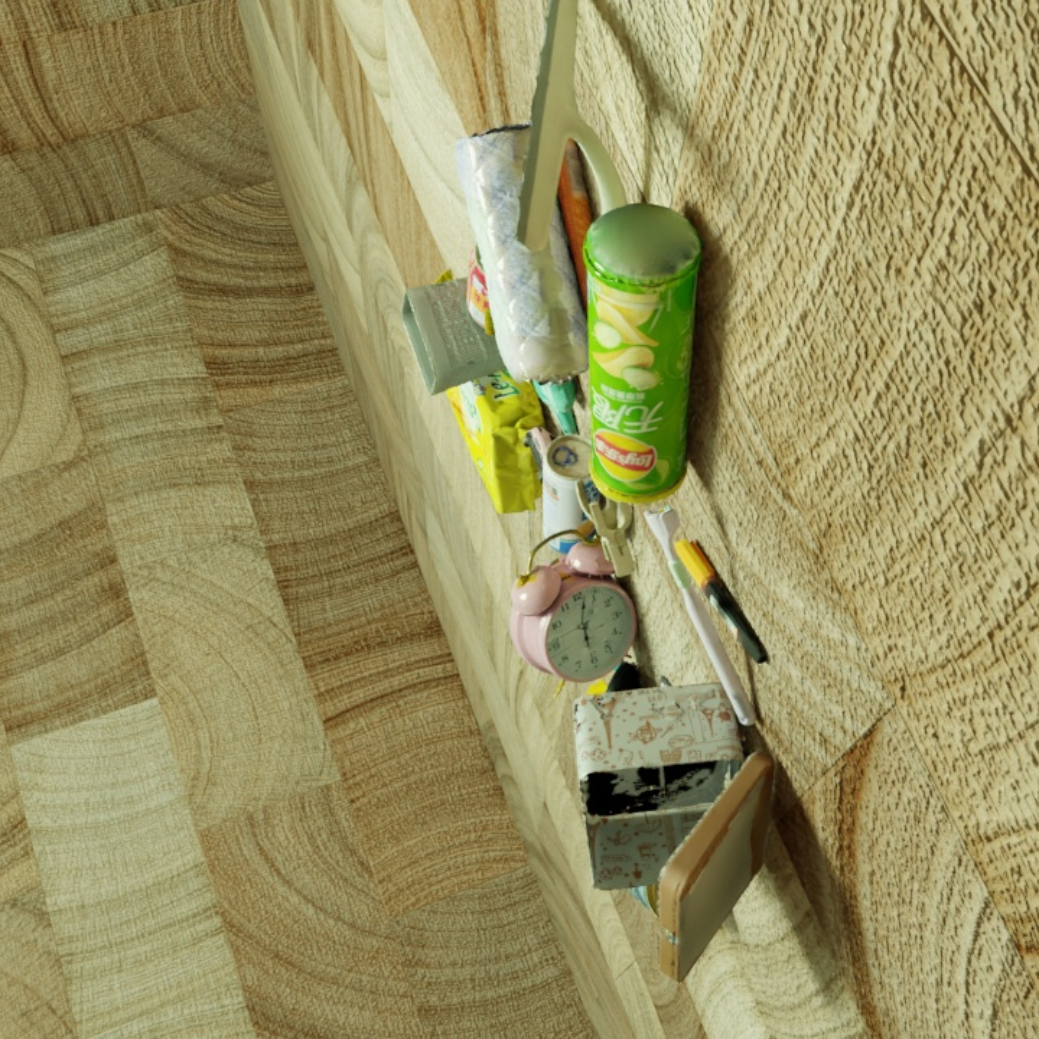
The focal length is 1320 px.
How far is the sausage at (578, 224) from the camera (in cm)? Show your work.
Opposite edges: (570, 141), (584, 306)
Real span across the line of sight ≈ 12.4 cm
Span in pixels = √((584 - 570)² + (306 - 141)²) = 166 px
Distance from the camera = focal length · real span / span in pixels = 1320 · 12.4 / 166 = 98.6 cm
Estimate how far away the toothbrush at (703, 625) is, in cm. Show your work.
Opposite edges: (654, 503), (754, 722)
Real span across the line of sight ≈ 17.5 cm
Span in pixels = √((754 - 654)² + (722 - 503)²) = 241 px
Distance from the camera = focal length · real span / span in pixels = 1320 · 17.5 / 241 = 95.9 cm
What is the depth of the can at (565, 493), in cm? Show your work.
Opposite edges: (567, 435), (561, 553)
Real span across the line of sight ≈ 11.0 cm
Span in pixels = √((567 - 561)² + (553 - 435)²) = 118 px
Distance from the camera = focal length · real span / span in pixels = 1320 · 11.0 / 118 = 123.1 cm
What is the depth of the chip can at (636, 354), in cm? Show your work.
Opposite edges: (642, 203), (642, 504)
Real span across the line of sight ≈ 19.7 cm
Span in pixels = 504 - 203 = 301 px
Distance from the camera = focal length · real span / span in pixels = 1320 · 19.7 / 301 = 86.4 cm
